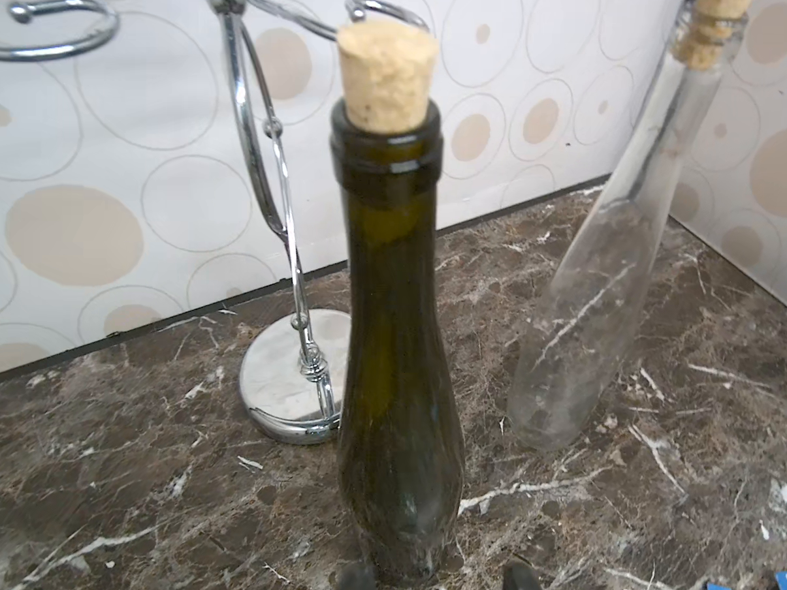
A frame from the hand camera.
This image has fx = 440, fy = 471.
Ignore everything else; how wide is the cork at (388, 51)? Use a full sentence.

Side to side, the width of the cork at (388, 51) is about 0.019 m.

